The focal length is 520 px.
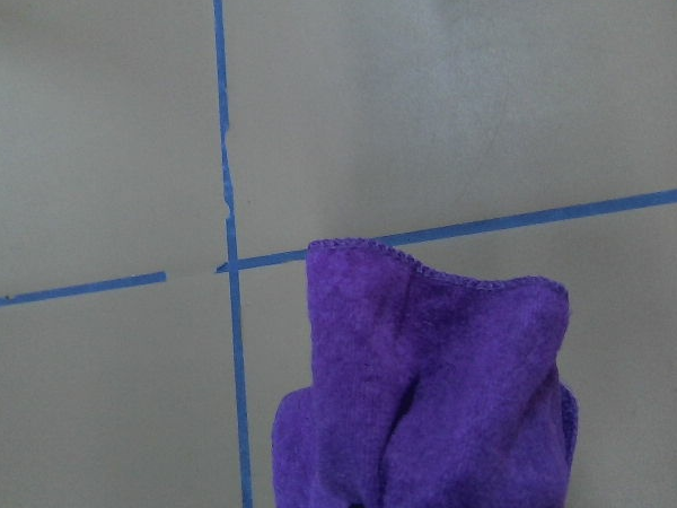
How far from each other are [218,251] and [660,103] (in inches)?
15.27

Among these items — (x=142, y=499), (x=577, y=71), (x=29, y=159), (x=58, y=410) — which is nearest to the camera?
(x=577, y=71)

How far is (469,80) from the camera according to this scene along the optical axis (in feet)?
1.455

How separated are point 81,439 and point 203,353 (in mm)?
155

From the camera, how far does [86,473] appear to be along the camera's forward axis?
0.498m

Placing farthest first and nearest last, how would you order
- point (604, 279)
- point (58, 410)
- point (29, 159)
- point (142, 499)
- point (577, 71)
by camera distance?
1. point (29, 159)
2. point (58, 410)
3. point (142, 499)
4. point (577, 71)
5. point (604, 279)

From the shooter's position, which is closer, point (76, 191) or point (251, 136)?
point (251, 136)

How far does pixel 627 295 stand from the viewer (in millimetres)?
387

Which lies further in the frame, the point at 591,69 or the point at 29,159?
the point at 29,159

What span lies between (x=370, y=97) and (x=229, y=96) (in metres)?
0.142

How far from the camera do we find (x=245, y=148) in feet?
1.629

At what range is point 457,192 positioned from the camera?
1.424ft

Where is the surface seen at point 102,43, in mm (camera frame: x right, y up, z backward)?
(-256, 228, -564)

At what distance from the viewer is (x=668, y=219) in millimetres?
386

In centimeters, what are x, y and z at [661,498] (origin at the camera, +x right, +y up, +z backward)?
(22.6, -17.1, -36.3)

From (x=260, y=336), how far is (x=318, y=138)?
0.615 ft

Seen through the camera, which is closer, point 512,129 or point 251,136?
point 512,129

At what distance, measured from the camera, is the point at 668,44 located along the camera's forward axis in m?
0.402

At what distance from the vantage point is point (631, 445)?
1.224 ft

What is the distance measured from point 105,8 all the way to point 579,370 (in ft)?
1.938

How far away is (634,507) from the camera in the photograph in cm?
36.7

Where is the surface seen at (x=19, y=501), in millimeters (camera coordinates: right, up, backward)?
(-317, -246, -516)

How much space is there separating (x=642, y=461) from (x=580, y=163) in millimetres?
224
